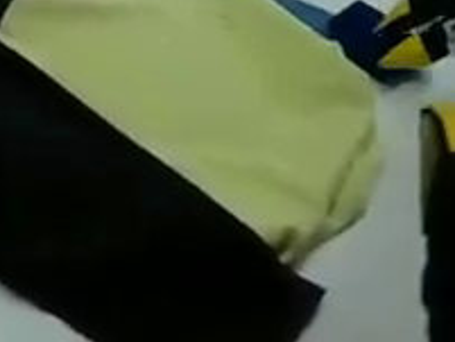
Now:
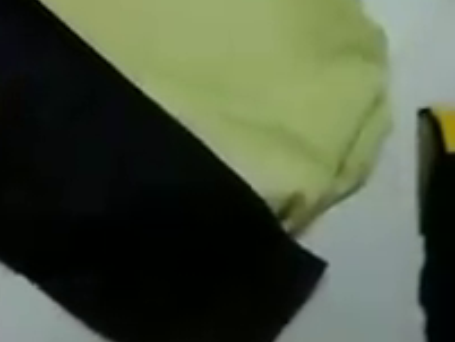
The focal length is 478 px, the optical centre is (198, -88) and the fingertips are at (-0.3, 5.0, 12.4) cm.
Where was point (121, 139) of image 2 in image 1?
[123, 189]
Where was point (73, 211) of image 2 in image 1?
[83, 252]
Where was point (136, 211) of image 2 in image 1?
[142, 250]
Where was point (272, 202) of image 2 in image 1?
[268, 237]
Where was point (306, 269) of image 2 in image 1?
[305, 295]
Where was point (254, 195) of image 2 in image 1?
[250, 232]
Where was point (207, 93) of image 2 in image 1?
[200, 144]
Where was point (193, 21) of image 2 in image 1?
[185, 82]
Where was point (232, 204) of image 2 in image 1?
[229, 241]
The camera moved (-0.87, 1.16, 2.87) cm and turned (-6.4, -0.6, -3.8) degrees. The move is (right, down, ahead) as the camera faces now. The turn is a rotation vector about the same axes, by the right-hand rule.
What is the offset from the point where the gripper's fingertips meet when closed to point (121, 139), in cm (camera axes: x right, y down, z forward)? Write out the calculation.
In image 1: (123, 189)
Lens distortion: too large to triangulate
Depth by eye ≈ 20.1 cm
Right of the camera ≈ -3.6 cm
Down from the camera ≈ 10.5 cm
From the fingertips = (right, down, depth) − fingertips = (-3.6, 10.5, 20.1) − (-0.3, 5.0, 12.4) = (-3.3, 5.5, 7.7) cm
If I closed now, would that point be between the fingertips? no
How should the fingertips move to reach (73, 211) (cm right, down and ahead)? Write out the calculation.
In image 1: (83, 252)
Lens distortion: too large to triangulate
Depth by eye ≈ 16.8 cm
Right of the camera ≈ -5.3 cm
Down from the camera ≈ 12.7 cm
From the fingertips = (right, down, depth) − fingertips = (-5.3, 12.7, 16.8) − (-0.3, 5.0, 12.4) = (-5.0, 7.7, 4.4) cm
If I closed now, would that point be between the fingertips? no
